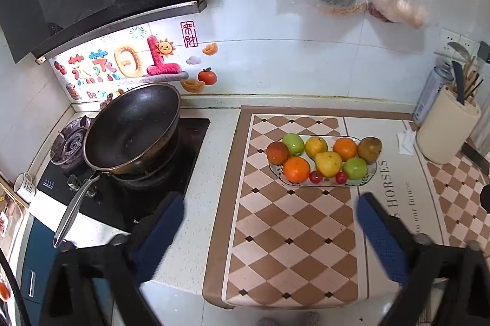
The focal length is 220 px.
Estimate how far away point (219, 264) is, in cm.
37.3
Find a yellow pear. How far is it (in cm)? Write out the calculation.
Position in the image: (327, 163)
Endpoints: (319, 153), (338, 172)
Size in the image = sqrt((338 - 319)**2 + (172 - 153)**2) = 27 px
Actual size ~ 6.2 cm
Distance = focal length * actual size / size in the image = 220 * 6.2 / 27 = 50.5 cm
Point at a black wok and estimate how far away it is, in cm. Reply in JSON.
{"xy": [132, 128], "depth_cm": 55.9}
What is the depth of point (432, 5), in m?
0.33
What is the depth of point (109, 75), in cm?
63.2
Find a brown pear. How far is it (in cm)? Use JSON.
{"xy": [368, 149], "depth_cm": 47.4}
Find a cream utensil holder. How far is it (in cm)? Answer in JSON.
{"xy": [448, 127], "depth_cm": 43.8}
